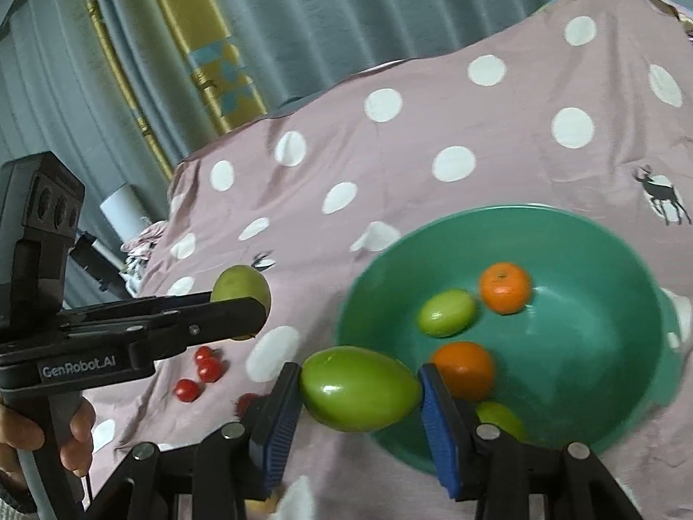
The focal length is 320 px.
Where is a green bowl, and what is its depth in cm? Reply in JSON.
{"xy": [587, 358], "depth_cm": 18.1}
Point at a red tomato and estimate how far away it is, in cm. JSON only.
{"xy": [186, 388], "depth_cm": 29.9}
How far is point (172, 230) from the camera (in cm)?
64.8
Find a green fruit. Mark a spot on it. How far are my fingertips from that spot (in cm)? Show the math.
Where the fingertips would meet: pixel (366, 378), depth ≈ 12.9 cm
Green fruit: pixel (354, 388), depth ≈ 9.9 cm
Forward = object depth - fingertip depth = 9.9 - 12.9 = -3.0 cm
Right of the fingertips ≈ -0.4 cm
Down from the fingertips ≈ -0.5 cm
Straight-line distance = sqrt(forward^2 + right^2 + down^2) = sqrt((-3.0)^2 + (-0.4)^2 + (-0.5)^2) = 3.1 cm
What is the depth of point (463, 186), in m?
0.41
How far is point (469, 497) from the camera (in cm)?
6.2
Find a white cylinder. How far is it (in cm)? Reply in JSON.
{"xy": [124, 210], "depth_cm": 97.2}
